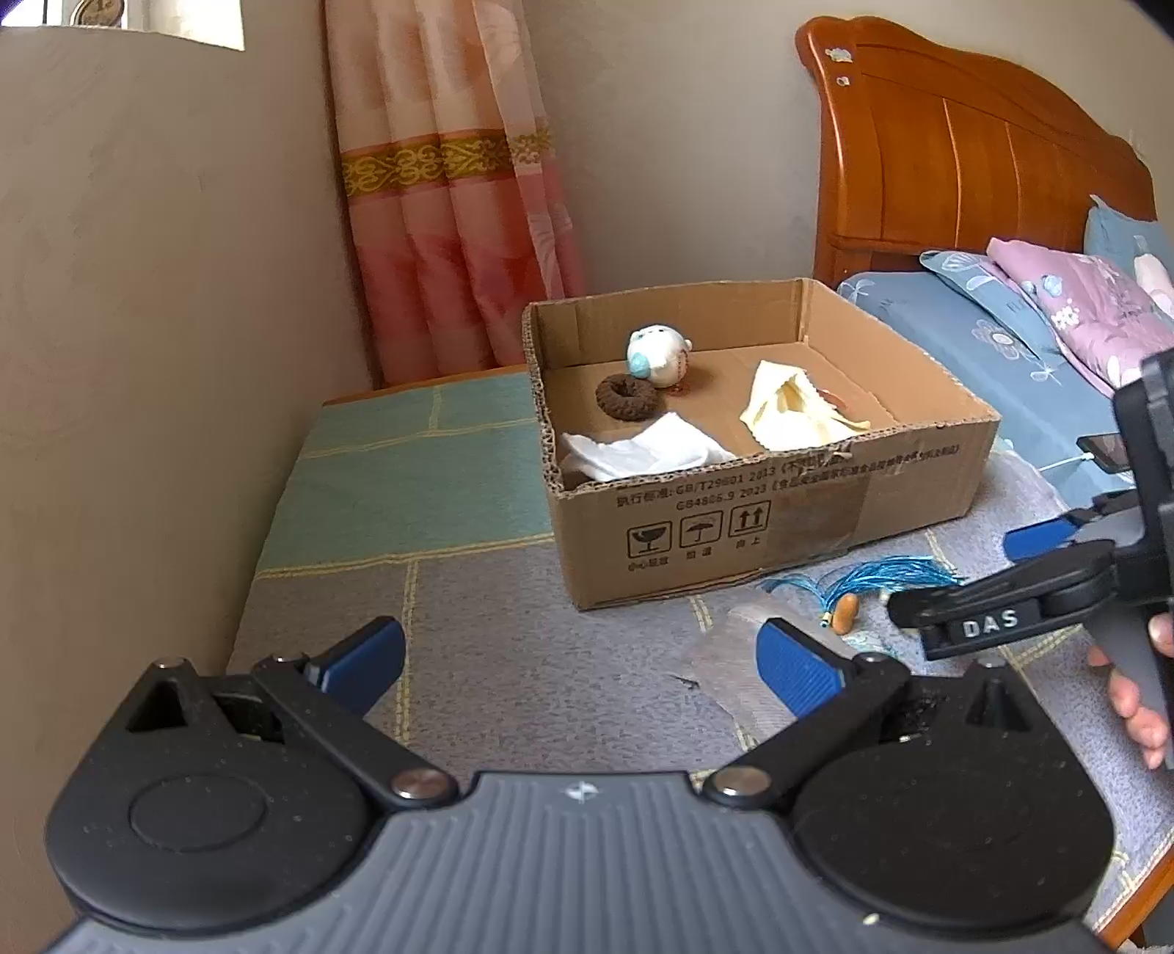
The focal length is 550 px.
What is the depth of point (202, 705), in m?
0.065
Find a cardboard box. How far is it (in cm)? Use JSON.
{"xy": [760, 511], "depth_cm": 24.3}
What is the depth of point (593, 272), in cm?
113.3
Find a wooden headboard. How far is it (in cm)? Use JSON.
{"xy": [943, 147], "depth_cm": 86.6}
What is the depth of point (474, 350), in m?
0.758
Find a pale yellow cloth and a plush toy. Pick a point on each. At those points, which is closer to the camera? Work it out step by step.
Pale yellow cloth: at (784, 415), depth ≈ 29.9 cm
Plush toy: at (658, 352), depth ≈ 37.3 cm
Depths: 29.9 < 37.3
Closer to the camera: pale yellow cloth
